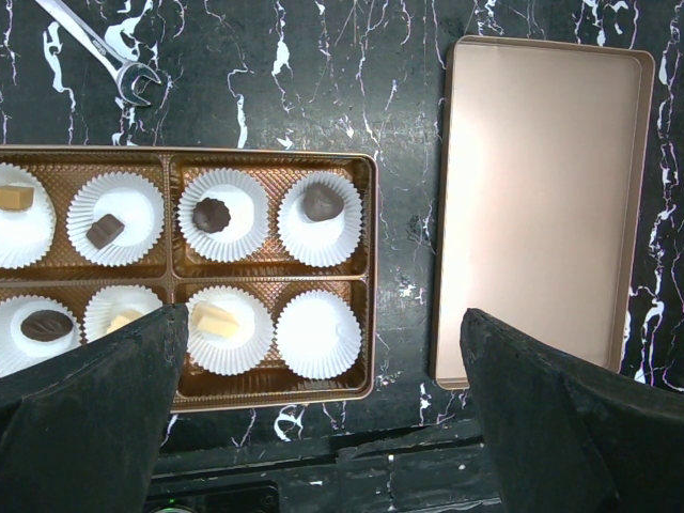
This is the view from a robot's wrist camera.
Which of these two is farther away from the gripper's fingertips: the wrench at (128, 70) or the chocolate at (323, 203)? wrench
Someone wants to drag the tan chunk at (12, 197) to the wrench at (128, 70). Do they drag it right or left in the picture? right
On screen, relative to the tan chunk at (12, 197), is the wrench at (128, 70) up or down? up
